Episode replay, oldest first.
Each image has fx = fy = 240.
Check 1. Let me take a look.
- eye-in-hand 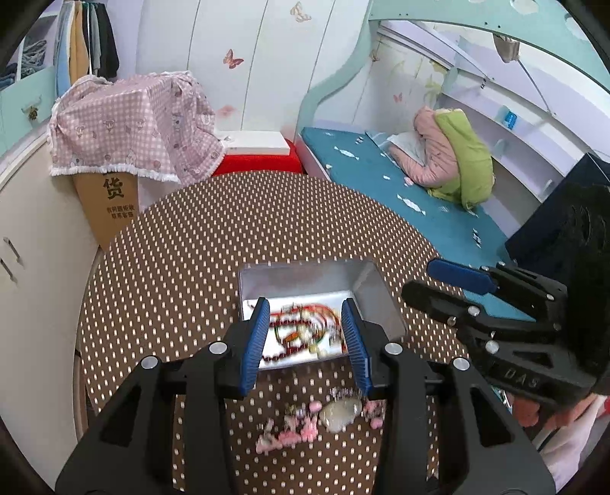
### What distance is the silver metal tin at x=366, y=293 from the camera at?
26.0 centimeters.

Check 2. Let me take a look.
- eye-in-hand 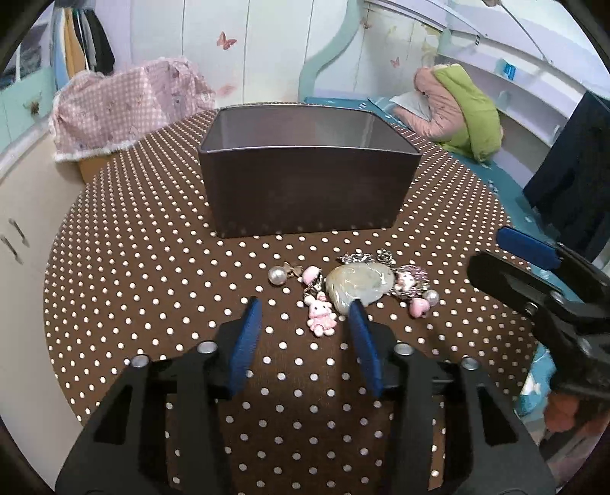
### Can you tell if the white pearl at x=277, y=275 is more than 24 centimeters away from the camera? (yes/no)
No.

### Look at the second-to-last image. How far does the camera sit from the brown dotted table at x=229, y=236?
32.1 centimeters.

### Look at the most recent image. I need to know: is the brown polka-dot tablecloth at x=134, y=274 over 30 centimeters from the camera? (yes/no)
No.

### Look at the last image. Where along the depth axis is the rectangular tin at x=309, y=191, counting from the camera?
14.5 centimeters.

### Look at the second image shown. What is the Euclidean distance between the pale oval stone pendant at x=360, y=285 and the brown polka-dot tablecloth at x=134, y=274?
15.4 centimeters.

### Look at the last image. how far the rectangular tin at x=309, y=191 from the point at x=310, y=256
4.4 centimeters.

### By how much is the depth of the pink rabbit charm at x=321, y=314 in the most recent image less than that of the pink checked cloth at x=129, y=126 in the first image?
44.5 centimeters.

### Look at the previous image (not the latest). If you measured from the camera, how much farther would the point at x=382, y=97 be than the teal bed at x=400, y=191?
28.0 centimeters.

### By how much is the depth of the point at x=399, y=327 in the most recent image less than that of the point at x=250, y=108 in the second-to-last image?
118.7 centimeters.

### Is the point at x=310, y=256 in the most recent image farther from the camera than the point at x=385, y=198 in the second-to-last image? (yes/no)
No.

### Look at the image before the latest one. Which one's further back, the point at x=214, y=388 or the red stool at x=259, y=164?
The red stool at x=259, y=164.

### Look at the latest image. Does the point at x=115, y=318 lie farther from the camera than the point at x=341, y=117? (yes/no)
No.

